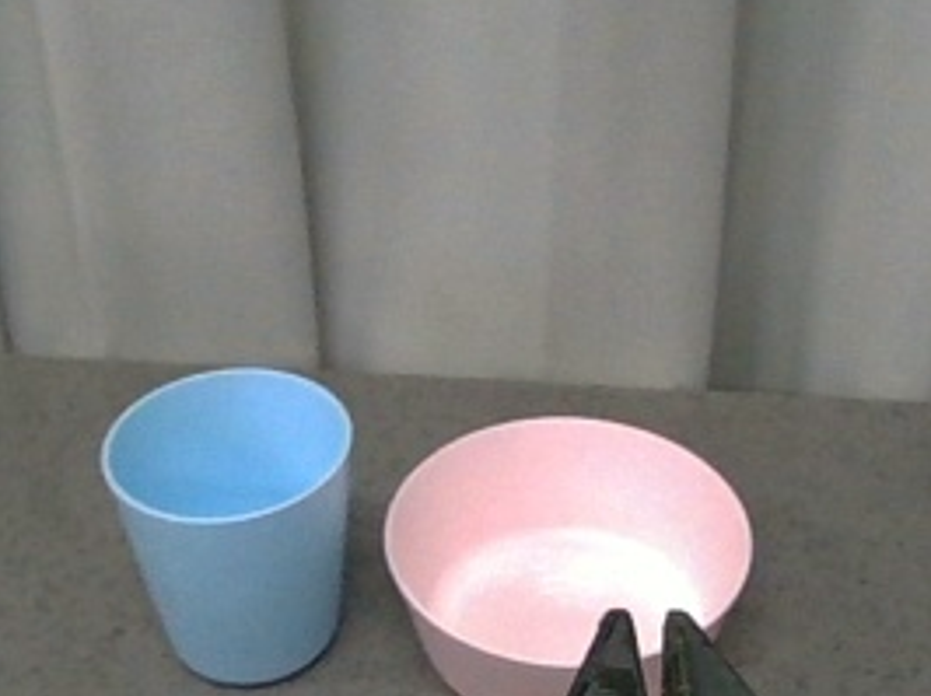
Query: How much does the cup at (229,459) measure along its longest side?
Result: It's about 4.1 in long.
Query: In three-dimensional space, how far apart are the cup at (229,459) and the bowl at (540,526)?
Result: 4.6 in
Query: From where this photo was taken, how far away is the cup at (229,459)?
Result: Roughly 18.9 in.
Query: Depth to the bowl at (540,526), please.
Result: Estimated at 20.3 in.
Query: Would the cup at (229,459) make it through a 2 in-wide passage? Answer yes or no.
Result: no
